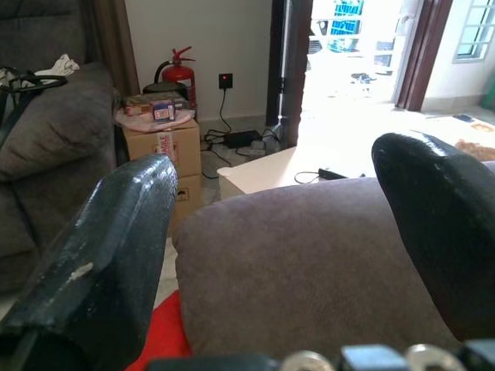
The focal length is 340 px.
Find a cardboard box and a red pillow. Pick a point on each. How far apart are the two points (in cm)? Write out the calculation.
Cardboard box: pixel (179, 142), depth ≈ 108.5 cm
Red pillow: pixel (166, 338), depth ≈ 43.3 cm
Offset in the image plane ≈ 32.3 cm
Depth offset = 108.5 − 43.3 = 65.2 cm
Straight-line distance = √(offset in the image plane² + depth offset²) = √(32.3² + 65.2²) = 72.8 cm
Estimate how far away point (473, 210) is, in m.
0.063
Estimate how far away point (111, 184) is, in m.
0.073
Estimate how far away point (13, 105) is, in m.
0.874
